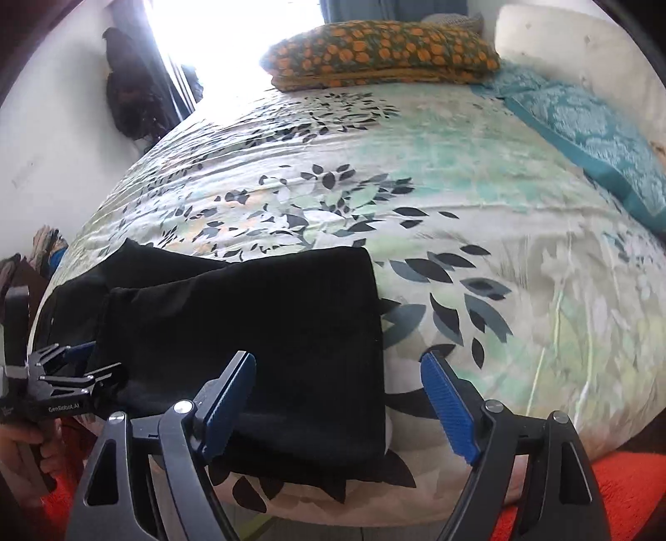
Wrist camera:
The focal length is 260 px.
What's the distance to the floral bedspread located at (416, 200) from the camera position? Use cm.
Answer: 29.0 cm
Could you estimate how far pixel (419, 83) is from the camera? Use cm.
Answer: 71.2 cm
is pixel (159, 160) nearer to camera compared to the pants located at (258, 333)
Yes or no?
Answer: no
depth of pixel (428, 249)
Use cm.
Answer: 23.7 cm
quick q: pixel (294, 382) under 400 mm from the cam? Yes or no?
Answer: yes
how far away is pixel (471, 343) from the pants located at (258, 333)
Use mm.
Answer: 163 mm
